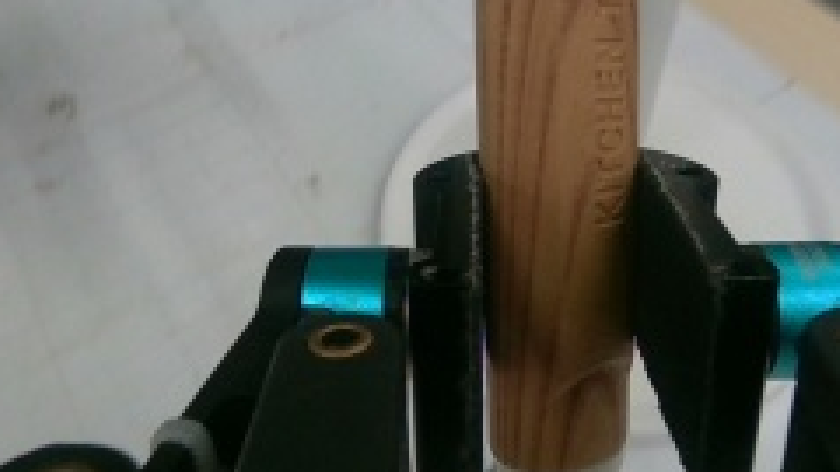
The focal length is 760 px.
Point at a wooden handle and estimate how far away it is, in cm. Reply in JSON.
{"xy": [558, 22], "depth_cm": 9.3}
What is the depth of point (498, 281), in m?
0.101
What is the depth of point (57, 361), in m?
0.321
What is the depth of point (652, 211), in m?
0.094
